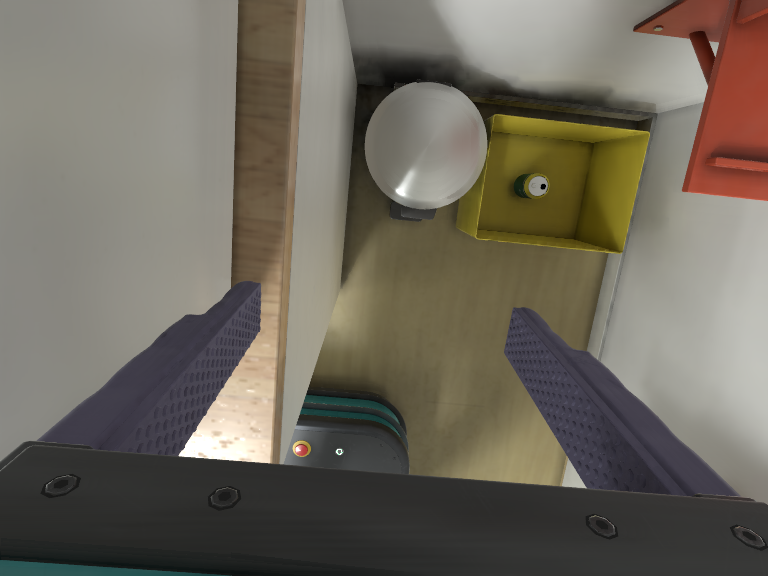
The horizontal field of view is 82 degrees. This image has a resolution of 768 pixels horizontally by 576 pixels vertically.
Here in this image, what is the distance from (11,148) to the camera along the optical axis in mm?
137

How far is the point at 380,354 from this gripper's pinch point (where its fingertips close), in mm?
1188

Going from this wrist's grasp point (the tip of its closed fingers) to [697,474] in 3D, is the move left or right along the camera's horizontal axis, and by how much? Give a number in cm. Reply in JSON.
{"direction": "right", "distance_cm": 7.1}

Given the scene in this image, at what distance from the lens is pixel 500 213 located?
1.283 metres

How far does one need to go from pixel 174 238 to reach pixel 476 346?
1214 millimetres

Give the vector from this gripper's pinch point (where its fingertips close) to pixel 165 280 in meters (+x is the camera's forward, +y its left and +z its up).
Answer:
(0.043, 0.125, 0.019)

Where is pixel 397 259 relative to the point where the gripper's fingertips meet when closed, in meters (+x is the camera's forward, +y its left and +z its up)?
(1.103, -0.039, 0.099)

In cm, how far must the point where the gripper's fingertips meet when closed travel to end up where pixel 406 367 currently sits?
120.9

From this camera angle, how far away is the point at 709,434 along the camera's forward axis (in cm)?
89.8

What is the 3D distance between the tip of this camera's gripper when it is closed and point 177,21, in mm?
194

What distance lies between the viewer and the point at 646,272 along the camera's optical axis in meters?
1.150

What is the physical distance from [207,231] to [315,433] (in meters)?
0.929

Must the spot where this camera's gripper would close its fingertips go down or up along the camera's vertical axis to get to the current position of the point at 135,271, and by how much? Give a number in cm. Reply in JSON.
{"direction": "up", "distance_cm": 2.3}

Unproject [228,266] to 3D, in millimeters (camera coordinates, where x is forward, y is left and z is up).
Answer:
(363, 128, 18)

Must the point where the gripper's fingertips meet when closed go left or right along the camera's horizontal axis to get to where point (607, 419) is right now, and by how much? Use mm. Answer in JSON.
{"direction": "right", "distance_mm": 61}

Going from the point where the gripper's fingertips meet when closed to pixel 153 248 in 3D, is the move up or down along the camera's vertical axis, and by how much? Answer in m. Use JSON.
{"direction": "up", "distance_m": 0.035}

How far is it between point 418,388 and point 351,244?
0.507m

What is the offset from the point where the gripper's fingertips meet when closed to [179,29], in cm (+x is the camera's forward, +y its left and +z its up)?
(3.1, 11.2, 15.4)

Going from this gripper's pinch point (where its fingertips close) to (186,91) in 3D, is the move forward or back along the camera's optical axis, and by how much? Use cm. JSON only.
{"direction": "forward", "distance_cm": 4.7}

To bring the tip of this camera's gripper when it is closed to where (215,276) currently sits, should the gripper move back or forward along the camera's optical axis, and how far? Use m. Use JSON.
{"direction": "forward", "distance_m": 0.126}
